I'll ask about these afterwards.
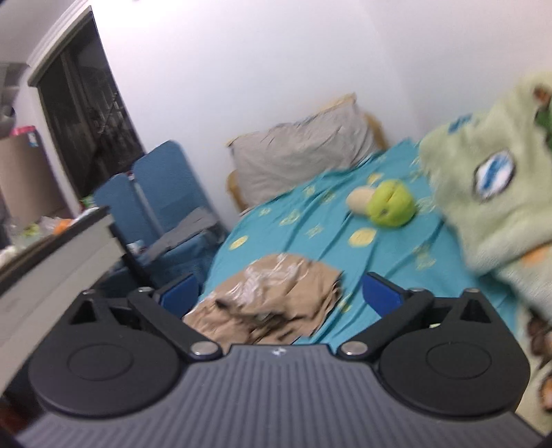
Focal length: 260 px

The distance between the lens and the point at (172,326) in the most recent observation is 2.6 in.
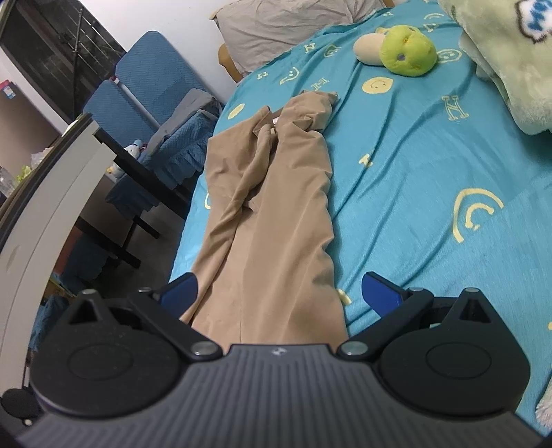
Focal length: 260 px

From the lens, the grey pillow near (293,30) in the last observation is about 32.0 in away.
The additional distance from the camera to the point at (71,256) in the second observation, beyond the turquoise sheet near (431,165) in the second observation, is 33.5 in.
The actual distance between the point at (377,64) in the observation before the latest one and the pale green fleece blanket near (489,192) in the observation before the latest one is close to 47.8 in.
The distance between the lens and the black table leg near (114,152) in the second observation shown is 29.2 in.
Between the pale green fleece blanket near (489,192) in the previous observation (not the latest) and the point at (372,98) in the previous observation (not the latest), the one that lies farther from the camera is the point at (372,98) in the previous observation (not the latest).
